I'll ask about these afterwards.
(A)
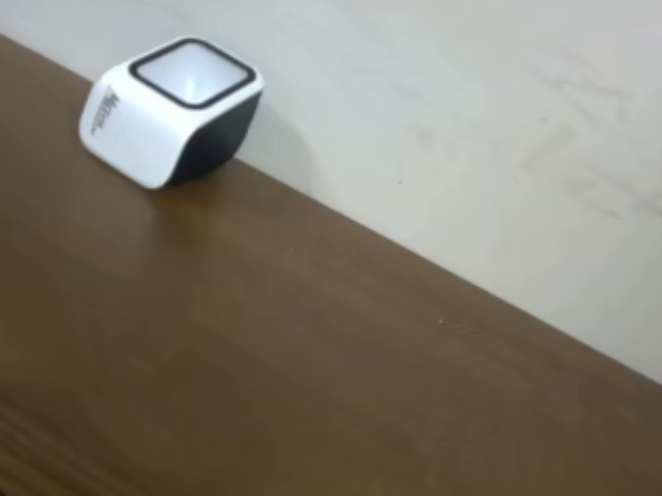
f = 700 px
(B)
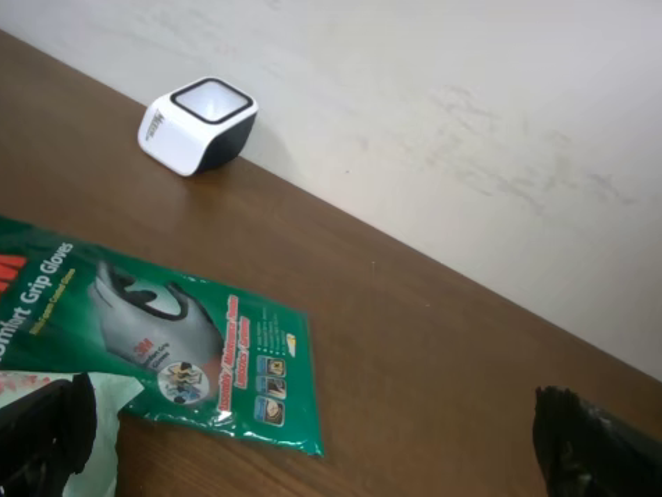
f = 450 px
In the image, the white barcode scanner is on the left.
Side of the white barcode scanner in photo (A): left.
